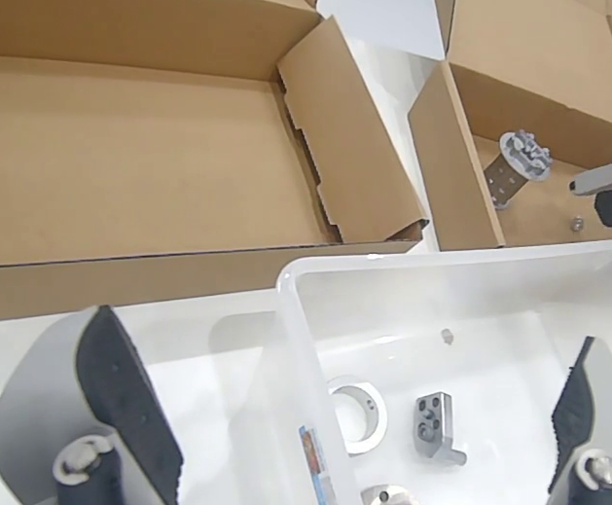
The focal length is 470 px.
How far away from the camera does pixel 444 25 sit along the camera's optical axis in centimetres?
45.8

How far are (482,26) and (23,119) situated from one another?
420 millimetres

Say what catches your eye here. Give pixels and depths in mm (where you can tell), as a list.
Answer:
- tiny screw (447, 335): 355 mm
- grey bracket (437, 427): 292 mm
- white ring (355, 413)

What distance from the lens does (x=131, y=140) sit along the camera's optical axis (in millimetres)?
358

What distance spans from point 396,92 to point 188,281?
13.06 inches

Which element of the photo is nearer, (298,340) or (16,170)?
(298,340)

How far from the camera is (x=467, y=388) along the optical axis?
0.34 m

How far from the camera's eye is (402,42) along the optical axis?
1768 mm

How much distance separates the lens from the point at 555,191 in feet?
1.70

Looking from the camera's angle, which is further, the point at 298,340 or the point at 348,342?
the point at 348,342

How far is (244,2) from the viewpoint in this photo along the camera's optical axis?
15.19 inches

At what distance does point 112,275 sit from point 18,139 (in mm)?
146

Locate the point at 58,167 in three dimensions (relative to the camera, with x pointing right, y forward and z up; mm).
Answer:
(-164, 326, 55)

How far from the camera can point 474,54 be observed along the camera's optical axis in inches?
18.14

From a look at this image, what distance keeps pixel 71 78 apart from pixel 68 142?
0.06 meters

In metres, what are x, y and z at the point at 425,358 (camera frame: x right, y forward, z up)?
(0.090, 0.339, -0.079)

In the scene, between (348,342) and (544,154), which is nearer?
(348,342)

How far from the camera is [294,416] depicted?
0.873 ft
